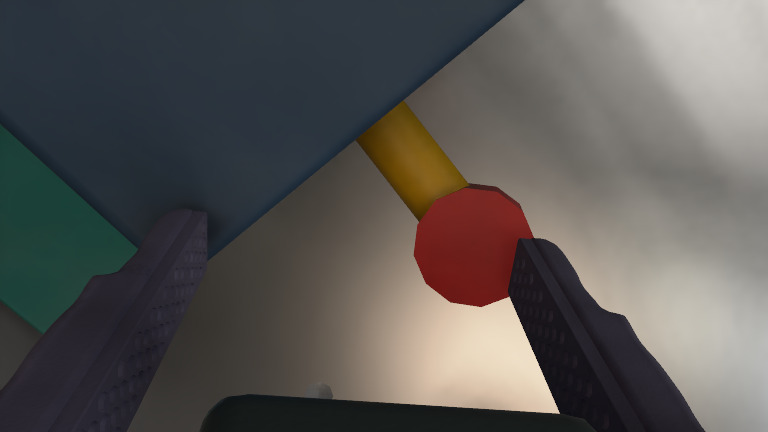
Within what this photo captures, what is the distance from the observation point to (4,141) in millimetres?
254

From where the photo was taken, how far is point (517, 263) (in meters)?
0.164

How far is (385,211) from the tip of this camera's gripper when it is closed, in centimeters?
11.5

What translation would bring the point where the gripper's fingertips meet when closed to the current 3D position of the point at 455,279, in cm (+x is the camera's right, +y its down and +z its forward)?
(2.7, 0.9, 2.1)

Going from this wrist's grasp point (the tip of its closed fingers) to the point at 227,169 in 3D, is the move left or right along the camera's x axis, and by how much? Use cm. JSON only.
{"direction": "left", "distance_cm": 3.5}

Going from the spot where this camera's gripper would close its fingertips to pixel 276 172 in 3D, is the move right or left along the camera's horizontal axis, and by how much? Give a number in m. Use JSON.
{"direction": "left", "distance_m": 0.022}

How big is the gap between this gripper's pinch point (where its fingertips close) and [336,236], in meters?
0.118

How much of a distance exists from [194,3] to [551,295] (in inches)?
4.15

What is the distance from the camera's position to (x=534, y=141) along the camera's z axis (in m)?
0.273

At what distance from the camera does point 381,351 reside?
0.310m

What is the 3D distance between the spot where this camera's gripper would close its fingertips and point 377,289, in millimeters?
131

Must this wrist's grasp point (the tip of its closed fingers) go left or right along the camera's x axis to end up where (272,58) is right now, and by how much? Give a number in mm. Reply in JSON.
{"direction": "left", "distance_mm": 21}

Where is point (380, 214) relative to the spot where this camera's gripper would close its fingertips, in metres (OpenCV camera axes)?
(0.004, -0.011, 0.114)

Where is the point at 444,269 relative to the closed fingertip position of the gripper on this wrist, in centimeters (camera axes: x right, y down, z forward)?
(2.4, 0.6, 2.1)

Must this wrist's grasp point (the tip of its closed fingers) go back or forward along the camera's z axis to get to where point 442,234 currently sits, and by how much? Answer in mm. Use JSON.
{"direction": "forward", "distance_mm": 20}

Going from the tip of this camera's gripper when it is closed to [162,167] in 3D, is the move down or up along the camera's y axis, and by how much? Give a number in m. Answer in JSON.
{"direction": "up", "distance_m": 0.022}

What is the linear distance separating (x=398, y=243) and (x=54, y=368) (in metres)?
0.199

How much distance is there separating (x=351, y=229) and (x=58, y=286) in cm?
13.2

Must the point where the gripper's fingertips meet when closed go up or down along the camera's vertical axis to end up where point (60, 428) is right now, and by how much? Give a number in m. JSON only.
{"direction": "down", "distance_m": 0.019}

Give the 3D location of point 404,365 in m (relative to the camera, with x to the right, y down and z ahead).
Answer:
(0.010, 0.074, 0.313)
